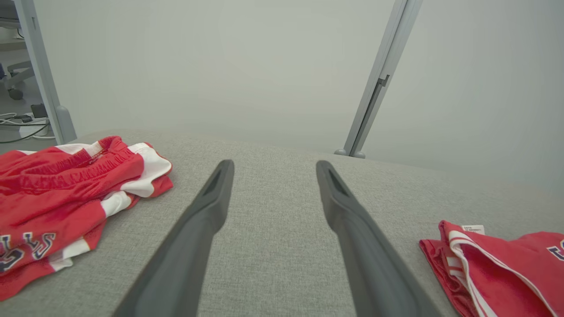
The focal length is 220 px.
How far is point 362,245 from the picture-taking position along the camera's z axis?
6.4cm

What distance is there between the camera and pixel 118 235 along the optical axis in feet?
0.690

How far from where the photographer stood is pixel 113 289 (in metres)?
0.170

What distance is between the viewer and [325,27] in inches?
22.62

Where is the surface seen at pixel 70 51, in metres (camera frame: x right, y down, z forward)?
(-0.638, -0.308, 0.617)

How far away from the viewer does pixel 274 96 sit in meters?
0.671

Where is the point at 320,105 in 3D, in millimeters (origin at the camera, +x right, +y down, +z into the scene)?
(122, -148, 681)

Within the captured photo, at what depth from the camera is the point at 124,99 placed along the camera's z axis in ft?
2.269

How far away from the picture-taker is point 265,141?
2.450 feet

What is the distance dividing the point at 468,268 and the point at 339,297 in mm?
124

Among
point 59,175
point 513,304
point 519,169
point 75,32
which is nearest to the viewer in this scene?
point 513,304

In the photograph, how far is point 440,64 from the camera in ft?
2.000

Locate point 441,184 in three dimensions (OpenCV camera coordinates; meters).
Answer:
(0.303, 0.061, 0.401)

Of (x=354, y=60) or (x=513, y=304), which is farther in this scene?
(x=354, y=60)

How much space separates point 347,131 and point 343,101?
10.7 centimetres

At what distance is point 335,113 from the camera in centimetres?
69.3

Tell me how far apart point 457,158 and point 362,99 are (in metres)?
0.434

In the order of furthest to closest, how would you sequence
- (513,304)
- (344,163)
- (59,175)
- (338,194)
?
(344,163), (59,175), (513,304), (338,194)

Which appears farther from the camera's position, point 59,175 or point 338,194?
point 59,175

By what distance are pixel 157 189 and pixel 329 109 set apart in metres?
0.559

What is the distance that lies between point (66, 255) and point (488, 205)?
0.572 meters

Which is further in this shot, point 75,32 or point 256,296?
point 75,32

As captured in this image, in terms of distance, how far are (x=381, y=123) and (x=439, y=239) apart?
507 millimetres
